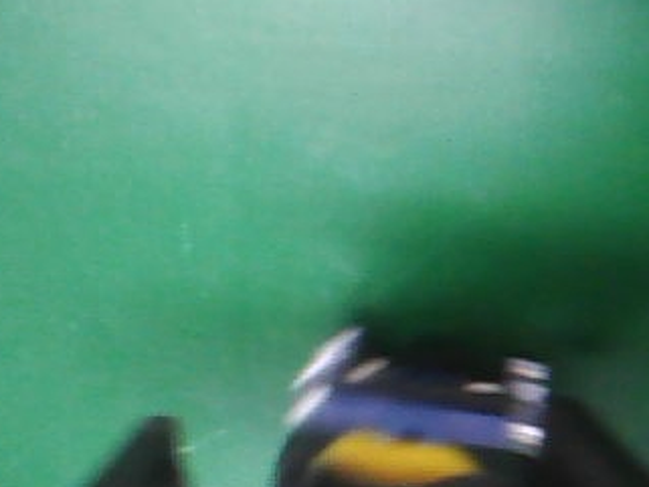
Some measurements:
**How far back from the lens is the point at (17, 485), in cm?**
~17.2 centimeters

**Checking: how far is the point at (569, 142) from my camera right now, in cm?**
~12.2 centimeters

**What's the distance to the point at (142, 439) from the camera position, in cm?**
~10.6 centimeters

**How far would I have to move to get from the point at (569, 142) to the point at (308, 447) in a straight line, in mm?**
~49 millimeters

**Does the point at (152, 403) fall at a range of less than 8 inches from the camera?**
Yes

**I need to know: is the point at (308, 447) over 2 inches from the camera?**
Yes

